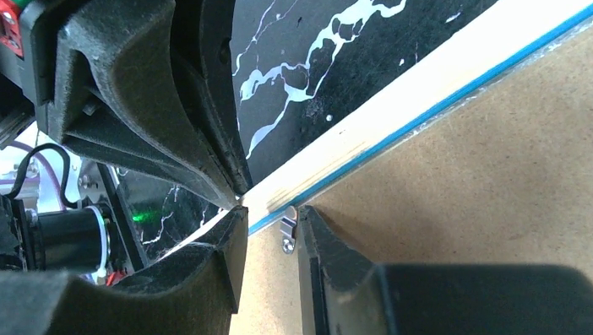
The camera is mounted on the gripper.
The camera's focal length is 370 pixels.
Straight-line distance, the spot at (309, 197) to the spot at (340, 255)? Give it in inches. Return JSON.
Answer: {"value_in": 2.5}
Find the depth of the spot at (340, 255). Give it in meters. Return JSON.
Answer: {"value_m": 0.091}
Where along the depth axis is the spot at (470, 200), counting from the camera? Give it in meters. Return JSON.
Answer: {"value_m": 0.112}
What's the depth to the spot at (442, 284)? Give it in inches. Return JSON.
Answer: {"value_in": 1.3}
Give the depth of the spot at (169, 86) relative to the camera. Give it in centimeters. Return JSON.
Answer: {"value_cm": 10.3}
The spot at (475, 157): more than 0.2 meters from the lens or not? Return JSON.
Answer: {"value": false}
